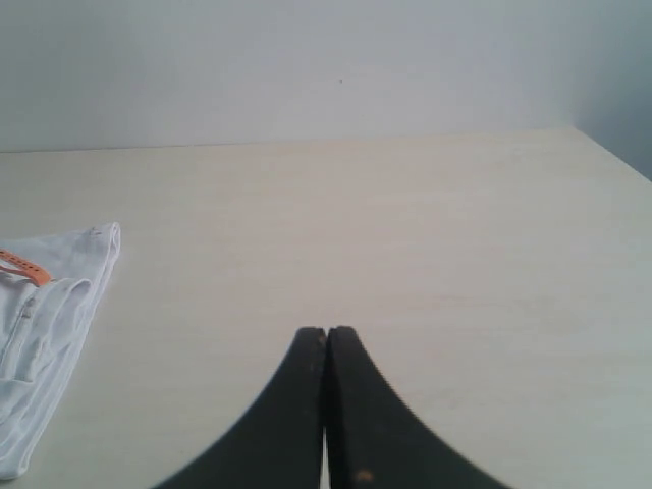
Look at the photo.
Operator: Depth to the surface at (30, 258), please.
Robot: 443 millimeters.
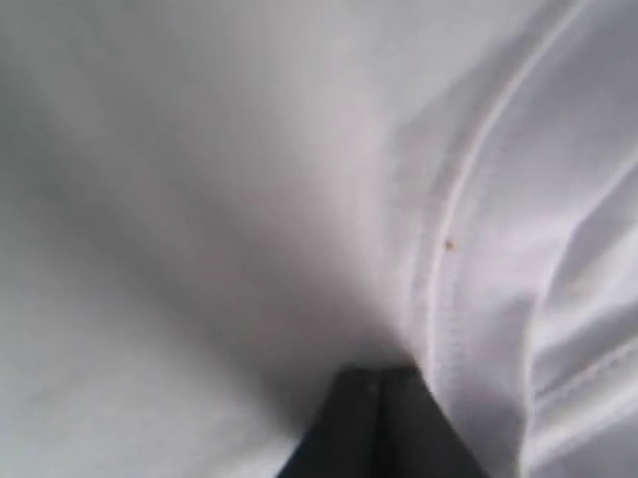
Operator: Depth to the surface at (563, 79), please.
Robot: 92 millimeters.
